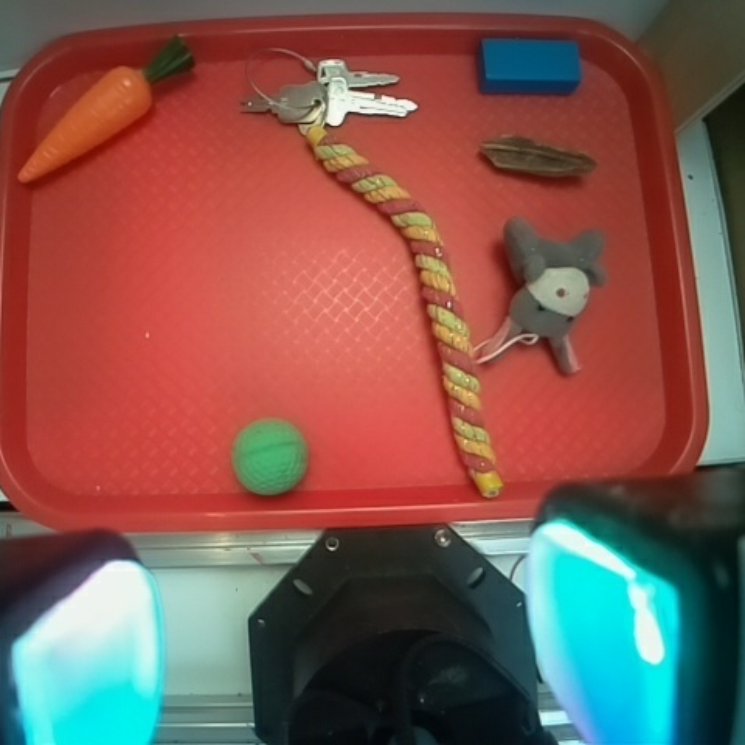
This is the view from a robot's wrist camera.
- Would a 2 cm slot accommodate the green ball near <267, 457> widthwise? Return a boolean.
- false
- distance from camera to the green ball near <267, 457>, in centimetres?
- approximately 24.4 cm
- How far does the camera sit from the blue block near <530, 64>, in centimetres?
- approximately 29.1 cm
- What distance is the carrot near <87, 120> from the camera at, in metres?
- approximately 0.278 m
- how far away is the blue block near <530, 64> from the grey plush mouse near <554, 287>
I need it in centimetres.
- approximately 14.4 cm
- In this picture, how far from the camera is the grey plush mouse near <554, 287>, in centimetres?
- approximately 25.6 cm
